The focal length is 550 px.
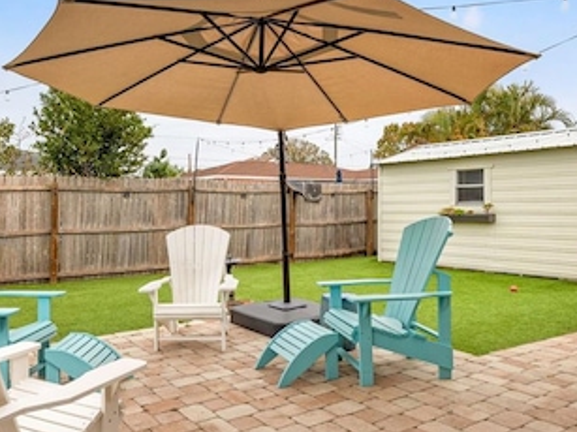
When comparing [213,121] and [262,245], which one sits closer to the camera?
[213,121]

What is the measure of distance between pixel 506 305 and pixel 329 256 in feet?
17.0

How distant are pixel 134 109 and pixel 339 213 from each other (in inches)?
309

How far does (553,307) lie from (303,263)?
4.89m

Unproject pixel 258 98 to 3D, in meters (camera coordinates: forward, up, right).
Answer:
(4.62, 1.00, -0.27)

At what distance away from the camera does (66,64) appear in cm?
323

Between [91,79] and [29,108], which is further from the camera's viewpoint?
[29,108]

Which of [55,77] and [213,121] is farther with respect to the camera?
[213,121]

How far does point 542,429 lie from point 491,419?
248 mm

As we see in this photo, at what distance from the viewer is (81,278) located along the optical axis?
8.42 meters

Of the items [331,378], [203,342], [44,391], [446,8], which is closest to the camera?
[44,391]

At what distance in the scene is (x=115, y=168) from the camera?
14.2 metres

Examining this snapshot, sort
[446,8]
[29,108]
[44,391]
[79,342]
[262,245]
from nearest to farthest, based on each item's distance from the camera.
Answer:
[44,391], [79,342], [446,8], [262,245], [29,108]

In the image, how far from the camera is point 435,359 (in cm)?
377

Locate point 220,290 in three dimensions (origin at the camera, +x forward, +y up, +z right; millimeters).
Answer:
(4696, -637, -600)

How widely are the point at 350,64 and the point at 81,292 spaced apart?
202 inches

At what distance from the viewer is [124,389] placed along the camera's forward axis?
345 centimetres

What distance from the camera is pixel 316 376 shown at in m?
3.86

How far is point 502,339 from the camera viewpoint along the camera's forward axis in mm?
5109

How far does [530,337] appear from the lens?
521 cm

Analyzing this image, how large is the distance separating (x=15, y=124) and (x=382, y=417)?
693 inches

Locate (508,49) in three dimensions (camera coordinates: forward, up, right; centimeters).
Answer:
(316, 93, 121)

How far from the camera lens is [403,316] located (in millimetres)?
3919
